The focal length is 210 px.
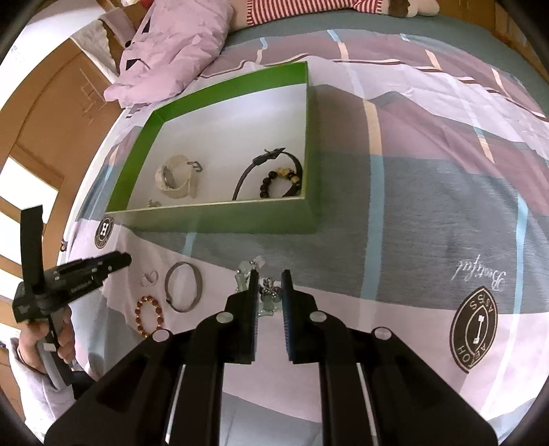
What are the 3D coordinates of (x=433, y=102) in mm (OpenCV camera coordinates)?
(240, -179, 204)

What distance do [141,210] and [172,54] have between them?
21.97 inches

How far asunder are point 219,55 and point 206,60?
0.232 feet

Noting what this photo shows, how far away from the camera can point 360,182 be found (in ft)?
0.67

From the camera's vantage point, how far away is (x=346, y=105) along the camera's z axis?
237 millimetres

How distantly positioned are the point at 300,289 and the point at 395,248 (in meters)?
0.10

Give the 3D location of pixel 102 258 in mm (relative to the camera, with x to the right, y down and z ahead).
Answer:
(-205, 42, 194)

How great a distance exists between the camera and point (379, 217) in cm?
18.3

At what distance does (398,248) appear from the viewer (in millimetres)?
166

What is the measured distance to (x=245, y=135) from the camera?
28.3 cm

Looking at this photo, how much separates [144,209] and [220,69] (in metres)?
0.46

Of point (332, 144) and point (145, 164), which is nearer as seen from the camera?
point (332, 144)

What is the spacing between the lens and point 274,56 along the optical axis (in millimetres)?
371

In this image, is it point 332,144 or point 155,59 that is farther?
point 155,59

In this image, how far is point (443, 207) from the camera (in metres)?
0.16

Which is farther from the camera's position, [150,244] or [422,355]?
[150,244]

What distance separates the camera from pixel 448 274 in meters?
0.14

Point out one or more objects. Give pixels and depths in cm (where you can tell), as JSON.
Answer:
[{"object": "pale bracelet", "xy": [175, 176]}, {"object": "pink pillow", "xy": [178, 51]}, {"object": "green box", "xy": [219, 214], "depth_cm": 17.8}, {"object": "black cord bracelet", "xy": [274, 164]}, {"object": "orange bead bracelet", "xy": [148, 315]}, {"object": "dark bead bracelet", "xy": [280, 181]}]
